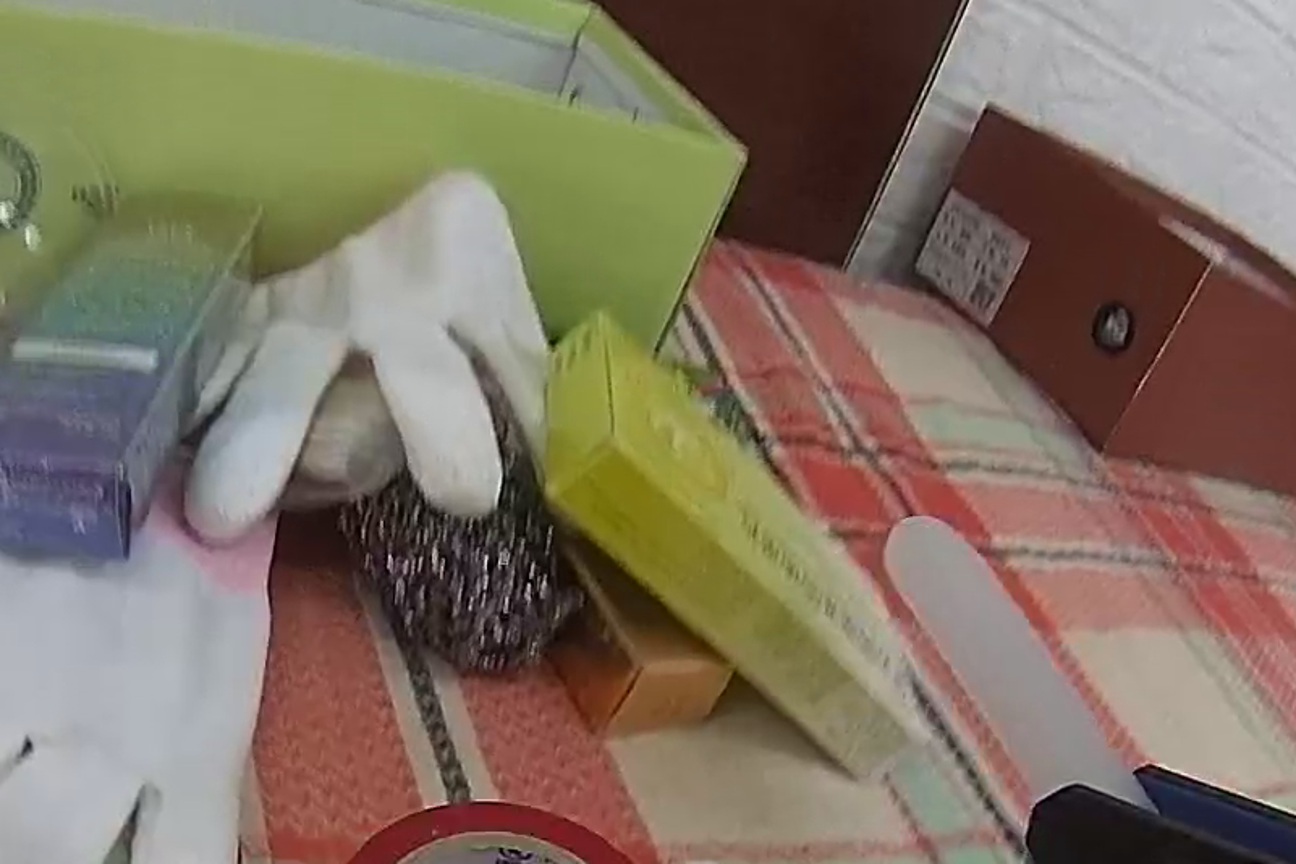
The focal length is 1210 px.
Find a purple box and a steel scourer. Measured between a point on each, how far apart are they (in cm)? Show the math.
Purple box: at (101, 397), depth ≈ 22.0 cm
Steel scourer: at (457, 567), depth ≈ 25.6 cm
Offset in the image plane ≈ 7.4 cm
Depth offset = 25.6 - 22.0 = 3.6 cm
Distance = sqrt(offset in the image plane^2 + depth offset^2) = sqrt(7.4^2 + 3.6^2) = 8.2 cm
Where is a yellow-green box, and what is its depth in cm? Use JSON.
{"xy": [724, 542], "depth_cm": 25.1}
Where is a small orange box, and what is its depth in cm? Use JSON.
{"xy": [651, 680], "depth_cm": 26.3}
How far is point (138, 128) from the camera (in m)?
0.30
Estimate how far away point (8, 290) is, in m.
0.32
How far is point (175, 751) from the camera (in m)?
0.21
